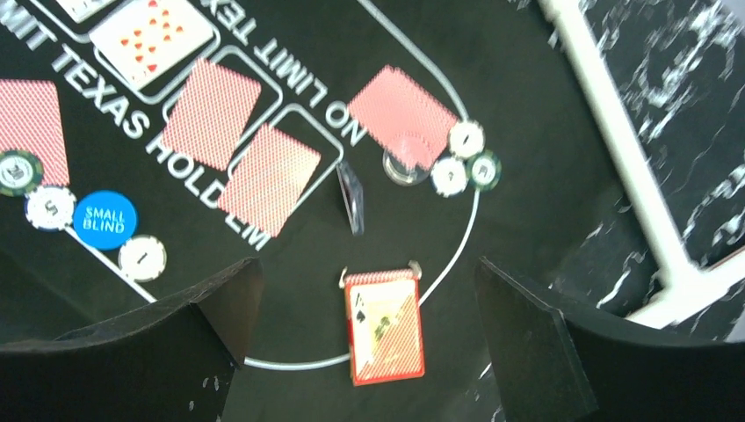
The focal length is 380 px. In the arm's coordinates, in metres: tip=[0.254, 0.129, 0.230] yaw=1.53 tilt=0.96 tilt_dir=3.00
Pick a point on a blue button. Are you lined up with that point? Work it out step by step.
Blue button: at (104, 221)
Spot straight below the gripper: (334, 252)
Error right in the picture ≈ -0.199 m
Error up in the picture ≈ 0.029 m
Picture right, in the arm's axes = (cos(yaw), sin(yaw)) = (cos(1.53), sin(1.53)) = (0.041, 0.999)
Picture up, in the arm's axes = (-sin(yaw), cos(yaw)) = (-0.999, 0.041)
Move = error right · picture right + error up · picture up = -0.199 · (0.041, 0.999) + 0.029 · (-0.999, 0.041) = (-0.037, -0.198) m
New position = tip + move = (0.254, 0.129) + (-0.037, -0.198) = (0.217, -0.069) m
Distance to move = √((-0.037)² + (-0.198)²) = 0.201 m
Lined up (within 0.02 m)? 0.201 ≥ 0.02, so no
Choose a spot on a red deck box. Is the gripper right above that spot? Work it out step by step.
Red deck box: at (384, 326)
Spot straight below the gripper: (334, 252)
Error right in the picture ≈ 0.045 m
Error up in the picture ≈ -0.067 m
Picture right, in the arm's axes = (cos(yaw), sin(yaw)) = (cos(1.53), sin(1.53)) = (0.041, 0.999)
Picture up, in the arm's axes = (-sin(yaw), cos(yaw)) = (-0.999, 0.041)
Move = error right · picture right + error up · picture up = 0.045 · (0.041, 0.999) + (-0.067) · (-0.999, 0.041) = (0.069, 0.042) m
New position = tip + move = (0.254, 0.129) + (0.069, 0.042) = (0.323, 0.171) m
Distance to move = √(0.069² + 0.042²) = 0.081 m
Lined up (within 0.02 m)? 0.081 ≥ 0.02, so no
